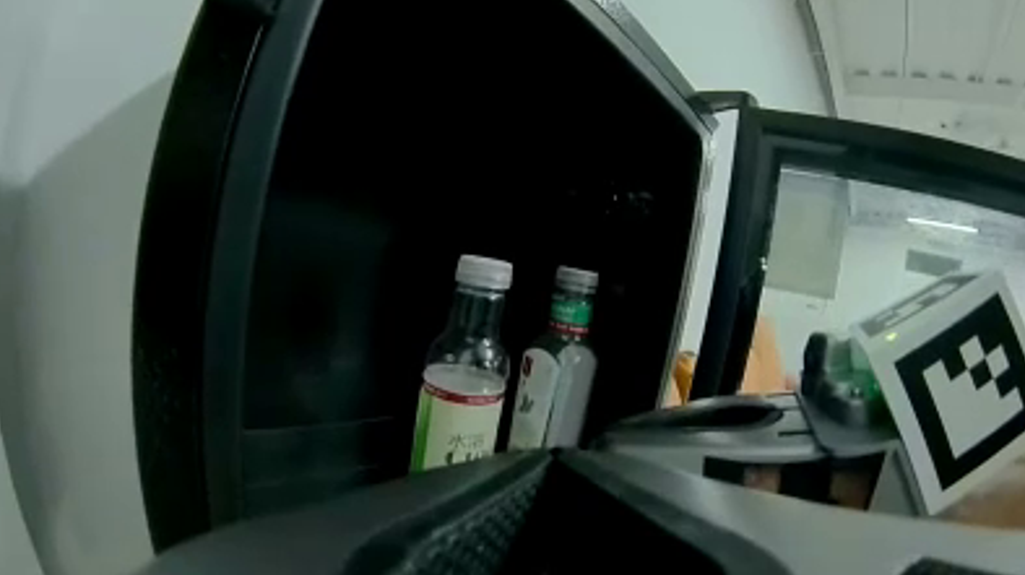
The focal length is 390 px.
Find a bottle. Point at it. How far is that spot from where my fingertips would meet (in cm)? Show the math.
Where the fingertips would meet: pixel (570, 442), depth ≈ 11.0 cm
Bottle: pixel (464, 383), depth ≈ 26.7 cm
Ahead = object depth - fingertip depth = 26.7 - 11.0 = 15.7 cm
Right of the fingertips ≈ -6.3 cm
Down from the fingertips ≈ 3.3 cm
Distance = √(ahead² + right² + down²) = √(15.7² + (-6.3)² + 3.3²) = 17.2 cm
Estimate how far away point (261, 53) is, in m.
0.09
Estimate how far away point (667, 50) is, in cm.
92.3
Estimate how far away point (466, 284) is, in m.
0.28
